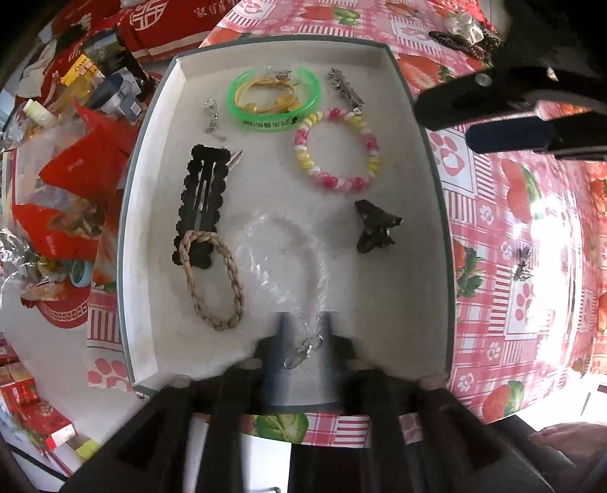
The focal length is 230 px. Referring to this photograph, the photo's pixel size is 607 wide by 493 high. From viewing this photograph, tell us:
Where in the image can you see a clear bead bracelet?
(280, 250)

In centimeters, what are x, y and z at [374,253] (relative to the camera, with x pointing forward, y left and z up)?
(15.2, -4.6, 0.3)

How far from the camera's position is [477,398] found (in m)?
0.15

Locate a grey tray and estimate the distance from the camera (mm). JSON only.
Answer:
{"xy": [436, 197], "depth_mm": 131}

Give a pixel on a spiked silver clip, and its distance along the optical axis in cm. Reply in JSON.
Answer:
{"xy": [345, 89], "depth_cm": 16.3}

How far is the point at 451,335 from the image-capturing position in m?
0.12

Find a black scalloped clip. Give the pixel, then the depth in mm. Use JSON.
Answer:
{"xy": [201, 197], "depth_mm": 139}

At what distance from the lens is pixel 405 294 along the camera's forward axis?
14.9 centimetres

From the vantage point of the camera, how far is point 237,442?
4.4cm

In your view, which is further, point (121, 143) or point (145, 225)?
point (121, 143)

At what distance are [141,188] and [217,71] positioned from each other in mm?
146

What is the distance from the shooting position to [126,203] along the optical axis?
0.12m

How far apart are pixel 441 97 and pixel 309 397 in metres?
0.17

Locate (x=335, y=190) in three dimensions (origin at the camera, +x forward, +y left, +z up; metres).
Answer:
(0.155, -0.020, 0.047)

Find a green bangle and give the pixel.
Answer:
(273, 99)

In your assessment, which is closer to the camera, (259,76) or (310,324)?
(310,324)

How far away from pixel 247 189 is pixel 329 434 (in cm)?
19.0

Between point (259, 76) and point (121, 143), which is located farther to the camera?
point (121, 143)

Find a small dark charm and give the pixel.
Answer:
[523,262]

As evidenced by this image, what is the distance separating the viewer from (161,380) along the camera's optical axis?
128 millimetres

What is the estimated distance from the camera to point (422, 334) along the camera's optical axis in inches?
5.66

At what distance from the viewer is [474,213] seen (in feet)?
0.54

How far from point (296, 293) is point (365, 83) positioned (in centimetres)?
19.8
